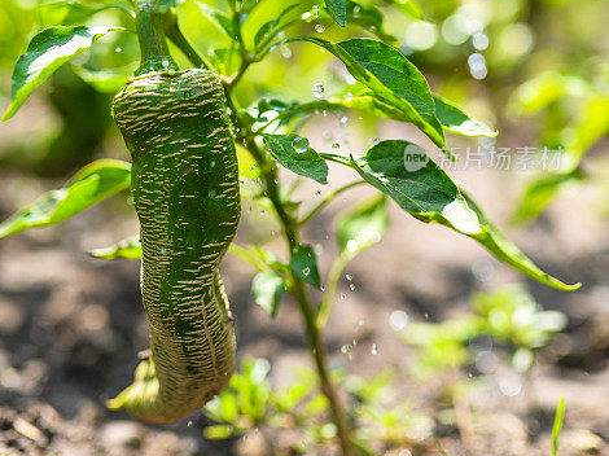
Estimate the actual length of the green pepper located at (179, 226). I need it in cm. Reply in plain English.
Looks like 15.3 cm.

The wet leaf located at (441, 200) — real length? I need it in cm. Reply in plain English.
My estimate is 9.2 cm.

